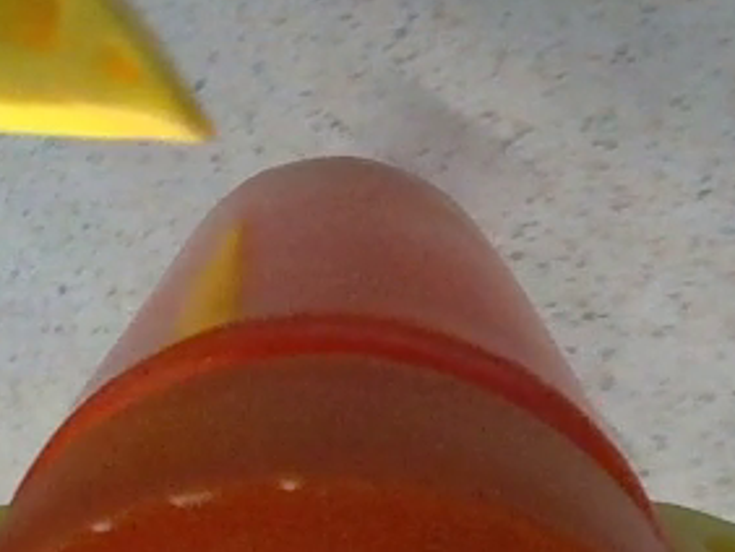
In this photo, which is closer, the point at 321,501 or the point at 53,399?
the point at 321,501

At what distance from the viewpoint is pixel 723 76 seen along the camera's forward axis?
29.9 cm

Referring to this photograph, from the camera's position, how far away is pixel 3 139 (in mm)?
431

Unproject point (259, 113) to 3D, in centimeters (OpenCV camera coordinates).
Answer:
(-4.0, -6.0, 37.2)

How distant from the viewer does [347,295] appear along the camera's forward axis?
7.7 centimetres

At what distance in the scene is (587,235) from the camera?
1.045 ft

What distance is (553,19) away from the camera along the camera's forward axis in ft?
1.054

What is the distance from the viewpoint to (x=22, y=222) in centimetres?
42.6

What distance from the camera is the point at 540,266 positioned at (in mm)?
326

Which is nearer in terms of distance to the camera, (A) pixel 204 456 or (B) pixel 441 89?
(A) pixel 204 456

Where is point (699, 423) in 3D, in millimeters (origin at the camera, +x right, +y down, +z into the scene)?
(96, 42, 305)

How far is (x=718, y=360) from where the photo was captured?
11.91 inches

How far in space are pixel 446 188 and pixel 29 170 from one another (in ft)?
0.625

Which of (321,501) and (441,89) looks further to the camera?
(441,89)

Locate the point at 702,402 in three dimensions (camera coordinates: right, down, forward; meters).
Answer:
(0.096, 0.036, 0.305)

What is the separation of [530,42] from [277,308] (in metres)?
0.269

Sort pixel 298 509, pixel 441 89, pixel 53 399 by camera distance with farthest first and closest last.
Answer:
pixel 53 399, pixel 441 89, pixel 298 509

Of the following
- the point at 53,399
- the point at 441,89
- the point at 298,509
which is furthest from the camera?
the point at 53,399

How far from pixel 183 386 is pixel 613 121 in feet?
0.881

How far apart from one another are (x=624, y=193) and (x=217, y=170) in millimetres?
151

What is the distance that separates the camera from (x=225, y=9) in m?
0.378

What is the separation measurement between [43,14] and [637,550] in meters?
0.114
